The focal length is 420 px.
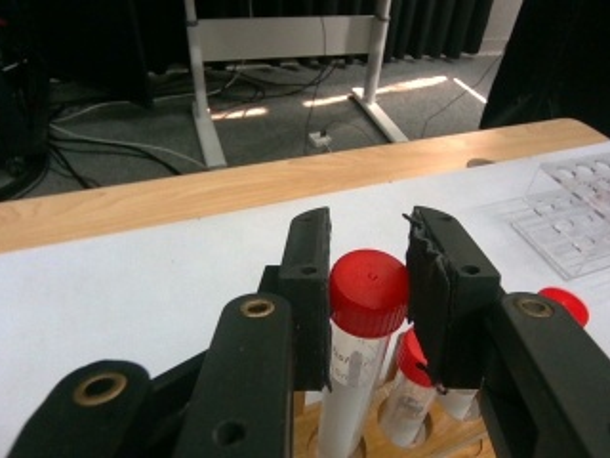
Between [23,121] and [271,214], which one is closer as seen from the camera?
[271,214]

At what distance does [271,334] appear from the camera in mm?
63

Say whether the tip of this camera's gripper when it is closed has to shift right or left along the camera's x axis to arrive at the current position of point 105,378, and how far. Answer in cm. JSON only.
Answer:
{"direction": "left", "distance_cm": 4.5}

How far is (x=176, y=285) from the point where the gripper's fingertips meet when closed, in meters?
0.243

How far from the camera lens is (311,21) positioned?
63.00 inches

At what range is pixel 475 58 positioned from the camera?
8.146 feet

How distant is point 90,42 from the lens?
1534 millimetres

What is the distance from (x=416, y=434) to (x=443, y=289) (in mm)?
118

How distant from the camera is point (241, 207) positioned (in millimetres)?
428

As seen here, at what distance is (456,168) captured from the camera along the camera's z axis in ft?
1.652

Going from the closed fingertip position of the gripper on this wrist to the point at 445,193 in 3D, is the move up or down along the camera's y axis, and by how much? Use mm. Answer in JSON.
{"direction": "up", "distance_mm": 45}

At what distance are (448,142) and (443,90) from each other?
1756 mm

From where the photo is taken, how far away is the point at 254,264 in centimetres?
34.4

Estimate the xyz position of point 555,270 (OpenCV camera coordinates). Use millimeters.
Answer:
(223, 37, 354)

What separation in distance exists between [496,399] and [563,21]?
156.8cm

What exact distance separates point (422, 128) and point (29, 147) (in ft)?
4.822

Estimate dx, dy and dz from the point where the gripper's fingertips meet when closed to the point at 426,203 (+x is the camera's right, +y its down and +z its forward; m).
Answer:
(0.107, -0.034, 0.303)

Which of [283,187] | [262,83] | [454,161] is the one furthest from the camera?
[262,83]

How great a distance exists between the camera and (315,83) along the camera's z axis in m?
2.077

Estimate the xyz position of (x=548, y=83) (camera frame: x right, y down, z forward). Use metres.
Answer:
(0.839, -0.505, 1.372)

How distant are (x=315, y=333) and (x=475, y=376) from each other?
3.3 cm

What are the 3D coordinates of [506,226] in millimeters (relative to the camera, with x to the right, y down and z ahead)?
(198, -3, 395)

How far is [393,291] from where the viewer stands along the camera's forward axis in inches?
3.57

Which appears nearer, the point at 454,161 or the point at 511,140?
the point at 454,161

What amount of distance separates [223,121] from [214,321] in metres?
1.561

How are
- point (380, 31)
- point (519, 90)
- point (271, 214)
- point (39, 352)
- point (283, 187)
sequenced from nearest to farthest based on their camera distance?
point (39, 352) < point (271, 214) < point (283, 187) < point (519, 90) < point (380, 31)

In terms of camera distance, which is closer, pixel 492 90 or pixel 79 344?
pixel 79 344
